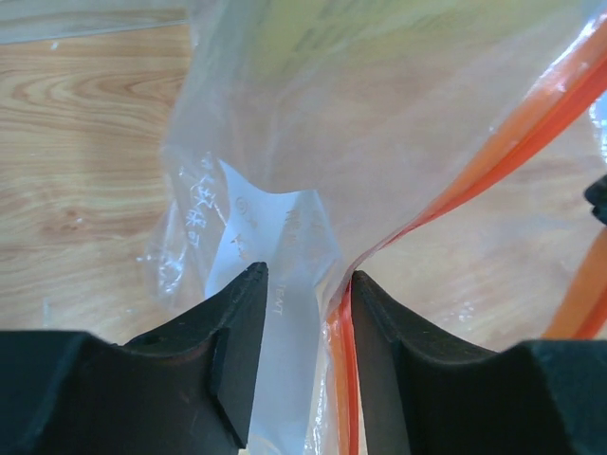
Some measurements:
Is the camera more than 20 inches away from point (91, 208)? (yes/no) no
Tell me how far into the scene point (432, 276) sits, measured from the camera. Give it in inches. ~15.6 inches
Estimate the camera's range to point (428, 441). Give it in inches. ~2.4 inches
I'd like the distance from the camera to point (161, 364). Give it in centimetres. ~4.7 centimetres
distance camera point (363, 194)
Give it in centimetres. ~36.9 centimetres
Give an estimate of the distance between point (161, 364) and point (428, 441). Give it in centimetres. ~4.4 centimetres
